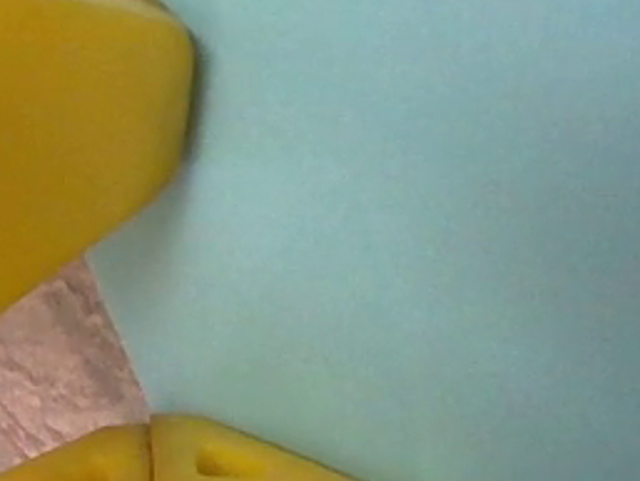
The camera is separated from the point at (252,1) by 8 cm.
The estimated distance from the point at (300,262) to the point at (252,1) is 2 cm.
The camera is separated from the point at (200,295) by 9 cm.
